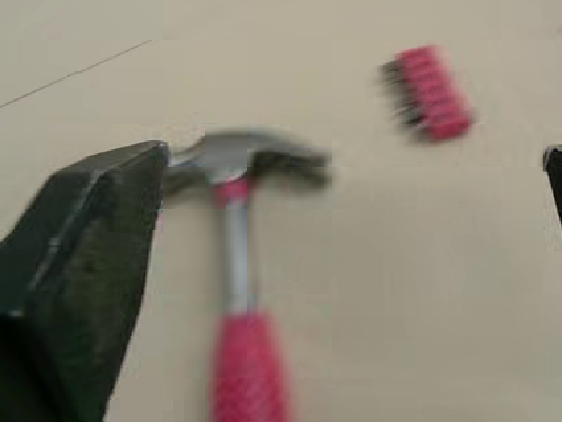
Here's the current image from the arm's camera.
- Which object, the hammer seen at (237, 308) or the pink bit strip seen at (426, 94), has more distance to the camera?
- The pink bit strip, by depth.
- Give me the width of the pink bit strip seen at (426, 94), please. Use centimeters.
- That'd be about 2.8 centimeters.
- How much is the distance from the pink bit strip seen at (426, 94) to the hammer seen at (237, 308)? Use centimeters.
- Somewhere around 11.9 centimeters.
